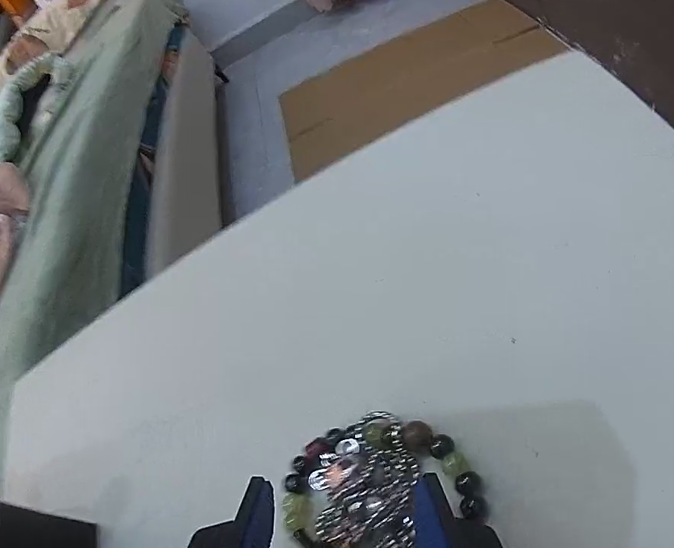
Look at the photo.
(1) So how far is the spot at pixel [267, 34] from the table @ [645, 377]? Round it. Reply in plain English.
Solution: The straight-line distance between the spot at pixel [267, 34] and the table @ [645, 377] is 1.71 m.
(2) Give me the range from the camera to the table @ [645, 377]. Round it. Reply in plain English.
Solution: The estimated depth of the table @ [645, 377] from the camera is 0.12 m.
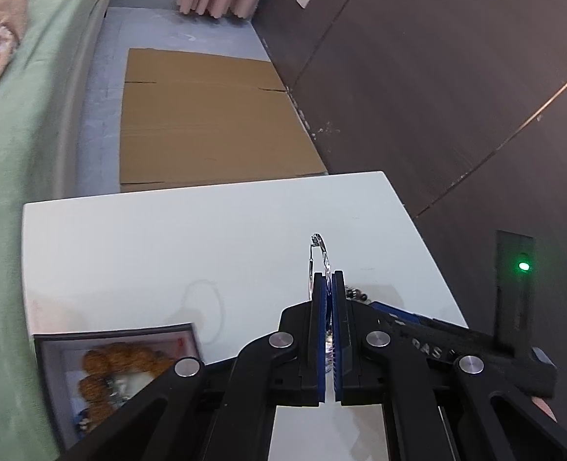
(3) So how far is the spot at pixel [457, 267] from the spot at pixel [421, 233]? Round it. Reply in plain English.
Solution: The straight-line distance between the spot at pixel [457, 267] and the spot at pixel [421, 233] is 0.14 m.
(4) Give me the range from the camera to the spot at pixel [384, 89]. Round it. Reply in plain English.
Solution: The estimated depth of the spot at pixel [384, 89] from the camera is 0.79 m.
